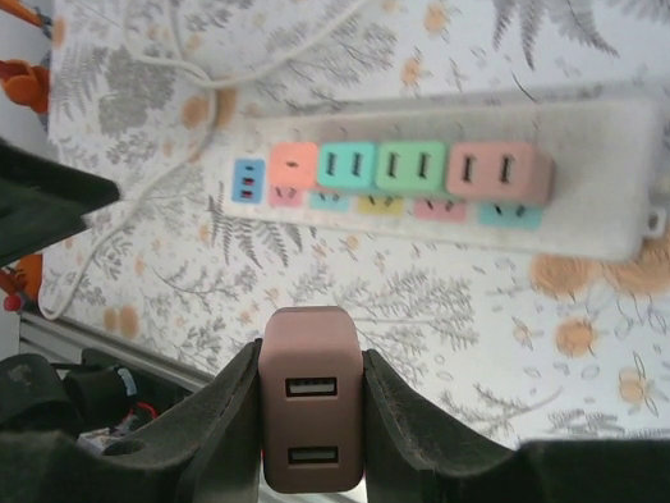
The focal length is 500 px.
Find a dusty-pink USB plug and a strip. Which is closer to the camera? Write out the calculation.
Dusty-pink USB plug: pixel (311, 417), depth: about 12.1 cm
Strip: pixel (599, 181), depth: about 24.5 cm
Depths: 12.1 < 24.5
Closer: dusty-pink USB plug
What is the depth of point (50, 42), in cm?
73.9
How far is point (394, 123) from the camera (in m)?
0.315
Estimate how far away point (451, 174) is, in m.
0.244
